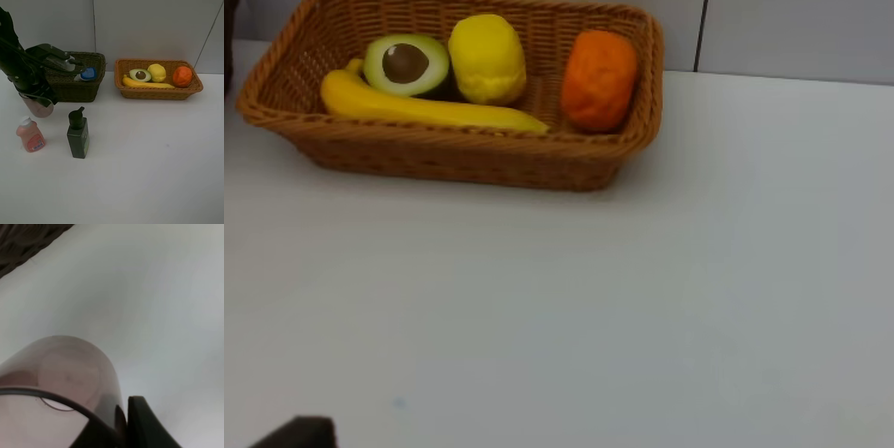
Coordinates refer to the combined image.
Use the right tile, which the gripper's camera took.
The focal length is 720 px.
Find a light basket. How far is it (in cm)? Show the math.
Position in the image: (452, 159)
Edge pixels: (252, 70), (661, 103)
Apparent size = √((661 - 252)² + (103 - 70)²) = 410 px
Real size ≈ 29.5 cm
Depth = focal length × real size / apparent size = 720 × 29.5 / 410 = 51.8 cm
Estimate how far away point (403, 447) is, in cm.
40.7
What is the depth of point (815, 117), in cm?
64.2
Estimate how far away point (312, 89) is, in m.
0.576
